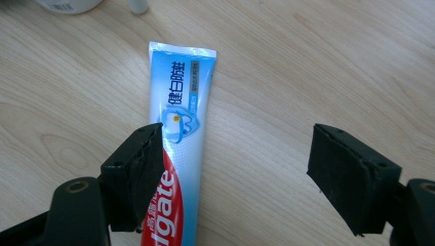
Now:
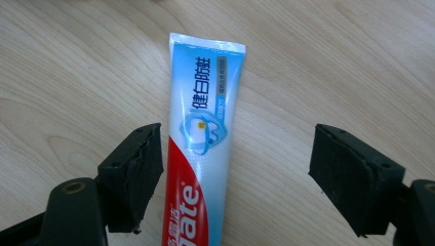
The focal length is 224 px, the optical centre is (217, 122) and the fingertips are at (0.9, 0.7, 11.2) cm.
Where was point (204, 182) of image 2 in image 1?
[179, 167]
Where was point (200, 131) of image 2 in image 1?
[175, 123]
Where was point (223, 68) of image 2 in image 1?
[195, 70]
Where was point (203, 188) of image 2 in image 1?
[178, 172]
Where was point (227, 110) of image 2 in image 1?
[199, 105]
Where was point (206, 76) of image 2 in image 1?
[181, 77]
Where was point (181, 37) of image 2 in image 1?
[158, 45]
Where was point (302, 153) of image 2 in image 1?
[270, 143]
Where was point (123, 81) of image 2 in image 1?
[109, 84]
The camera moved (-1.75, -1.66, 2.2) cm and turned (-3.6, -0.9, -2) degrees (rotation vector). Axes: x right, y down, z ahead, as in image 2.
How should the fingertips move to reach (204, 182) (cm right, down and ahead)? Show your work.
In image 1: (179, 167)
Lens distortion: small
With the camera's turn undone = (179, 167) rotated by (3.6, 0.9, 2) degrees = (182, 151)
Parallax in y = 151 - 182 = -31 px
Pixels from centre = 151 - 122 = 29 px
Depth = (focal length × move down - pixels from centre × move ahead) / parallax = (224 × (-1.66) - 29 × 2.2) / (-31) = (-371.84 - 63.8) / (-31) = -435.64 / (-31) = 14.1 cm
Right of the camera = (x - centre x) × depth / focal length = (204 - 217) × 14.1 / 224 = -0.8 cm
Down from the camera = (y - centre y) × depth / focal length = (182 - 122) × 14.1 / 224 = 3.8 cm
From the fingertips = (right, down, depth) - fingertips = (-0.8, 3.8, 14.1) - (0.9, 0.7, 11.2) = (-1.7, 3.1, 2.9) cm
If I closed now, would that point be between the fingertips? no
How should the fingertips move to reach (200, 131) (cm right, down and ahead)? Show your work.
In image 1: (175, 123)
Lens distortion: small
With the camera's turn undone = (175, 123) rotated by (3.6, 0.9, 2) degrees = (179, 108)
Parallax in y = 108 - 131 = -23 px
Pixels from centre = 108 - 122 = -14 px
Depth = (focal length × move down - pixels from centre × move ahead) / parallax = (224 × (-1.66) - (-14) × 2.2) / (-23) = (-371.84 - (-30.8)) / (-23) = -341.04 / (-23) = 14.8 cm
Right of the camera = (x - centre x) × depth / focal length = (200 - 217) × 14.8 / 224 = -1.1 cm
Down from the camera = (y - centre y) × depth / focal length = (131 - 122) × 14.8 / 224 = 0.6 cm
From the fingertips = (right, down, depth) - fingertips = (-1.1, 0.6, 14.8) - (0.9, 0.7, 11.2) = (-2.0, -0.1, 3.6) cm
If I closed now, would that point be between the fingertips? no
